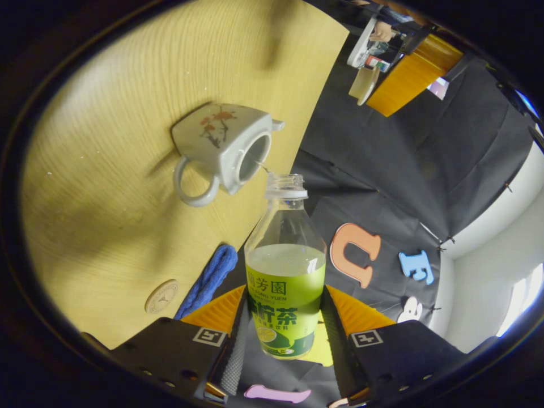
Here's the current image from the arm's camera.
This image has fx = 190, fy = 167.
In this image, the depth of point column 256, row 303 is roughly 11.0 cm.
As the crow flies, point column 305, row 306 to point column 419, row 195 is 127.1 cm.
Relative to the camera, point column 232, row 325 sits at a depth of 7.7 cm.
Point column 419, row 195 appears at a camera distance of 92.6 cm.
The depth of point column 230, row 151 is 9.2 cm.
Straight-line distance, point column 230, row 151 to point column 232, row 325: 10.8 cm.
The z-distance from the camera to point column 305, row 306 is 10.3 cm.
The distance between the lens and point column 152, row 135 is 9.1 cm.
